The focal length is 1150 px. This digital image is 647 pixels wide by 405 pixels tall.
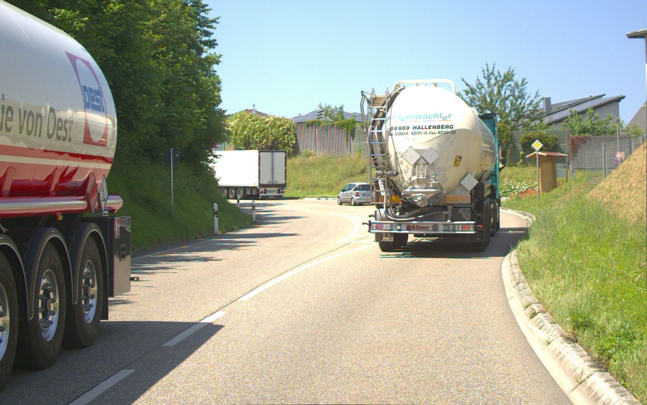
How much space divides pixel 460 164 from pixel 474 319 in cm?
1158

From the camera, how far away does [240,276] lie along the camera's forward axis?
1945cm

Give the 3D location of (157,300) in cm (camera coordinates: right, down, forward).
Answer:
(-219, 136, 1545)

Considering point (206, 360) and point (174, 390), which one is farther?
point (206, 360)

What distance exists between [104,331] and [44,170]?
2126 millimetres

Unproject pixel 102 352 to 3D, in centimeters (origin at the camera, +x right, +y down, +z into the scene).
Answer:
(-204, 142, 1076)

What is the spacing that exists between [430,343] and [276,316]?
8.76 ft

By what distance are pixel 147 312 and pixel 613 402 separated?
7.75 meters

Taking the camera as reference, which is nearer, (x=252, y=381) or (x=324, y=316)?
(x=252, y=381)

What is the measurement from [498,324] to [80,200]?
191 inches

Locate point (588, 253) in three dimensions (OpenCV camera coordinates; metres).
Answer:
(4.62, 0.94, 19.95)

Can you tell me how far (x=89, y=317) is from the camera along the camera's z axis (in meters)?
10.7

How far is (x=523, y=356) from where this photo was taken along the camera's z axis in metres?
10.3

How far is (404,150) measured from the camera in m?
24.7

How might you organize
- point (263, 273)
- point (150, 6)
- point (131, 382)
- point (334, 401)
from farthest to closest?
point (150, 6), point (263, 273), point (131, 382), point (334, 401)

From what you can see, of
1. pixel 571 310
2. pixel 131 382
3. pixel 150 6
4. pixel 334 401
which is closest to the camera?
pixel 334 401

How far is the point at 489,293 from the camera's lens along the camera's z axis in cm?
1672

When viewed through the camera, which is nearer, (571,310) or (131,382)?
(131,382)

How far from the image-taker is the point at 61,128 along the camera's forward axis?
981 centimetres

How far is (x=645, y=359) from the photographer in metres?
7.62

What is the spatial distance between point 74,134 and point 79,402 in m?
2.88

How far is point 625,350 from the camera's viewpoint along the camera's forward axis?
8.28 m

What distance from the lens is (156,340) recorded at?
11431 millimetres
